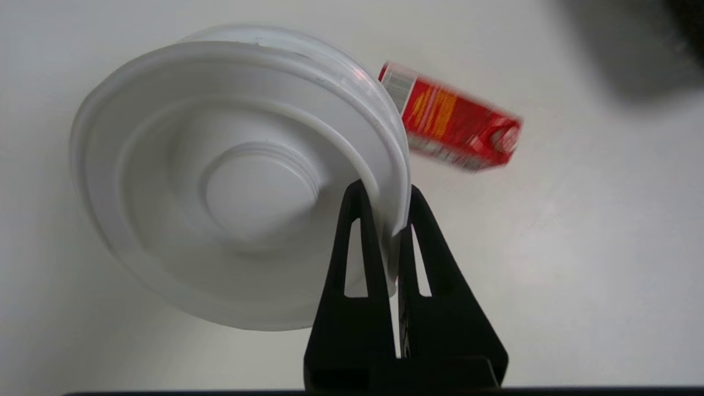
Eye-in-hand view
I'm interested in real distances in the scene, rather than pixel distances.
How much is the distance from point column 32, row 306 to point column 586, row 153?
around 418mm
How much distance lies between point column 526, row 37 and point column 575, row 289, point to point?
around 186mm
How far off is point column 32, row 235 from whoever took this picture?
around 256mm
